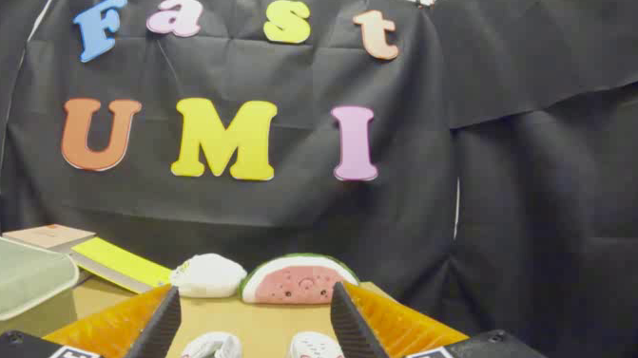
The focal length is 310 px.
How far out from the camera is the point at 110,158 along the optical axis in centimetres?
88.5

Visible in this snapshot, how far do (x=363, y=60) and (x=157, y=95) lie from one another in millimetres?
819

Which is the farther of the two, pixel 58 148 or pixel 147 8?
pixel 147 8

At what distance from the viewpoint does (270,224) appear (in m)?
1.005

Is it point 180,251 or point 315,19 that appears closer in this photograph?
point 180,251

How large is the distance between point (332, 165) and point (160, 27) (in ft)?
3.053

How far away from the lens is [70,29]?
853 millimetres

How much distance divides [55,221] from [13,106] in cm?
58.7

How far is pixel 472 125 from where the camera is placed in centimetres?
107.6

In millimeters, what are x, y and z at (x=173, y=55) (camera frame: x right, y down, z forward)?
(-531, -537, 970)

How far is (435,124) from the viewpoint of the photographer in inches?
45.44

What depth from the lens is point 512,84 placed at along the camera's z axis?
0.868 meters

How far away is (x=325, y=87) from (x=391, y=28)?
498 millimetres

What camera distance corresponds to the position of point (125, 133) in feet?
2.978

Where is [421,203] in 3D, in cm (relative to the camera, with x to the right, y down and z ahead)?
(39.6, 11.0, 112.5)

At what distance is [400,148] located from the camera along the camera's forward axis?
45.17 inches

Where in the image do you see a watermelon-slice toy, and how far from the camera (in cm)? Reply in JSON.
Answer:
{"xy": [299, 280], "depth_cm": 69.2}
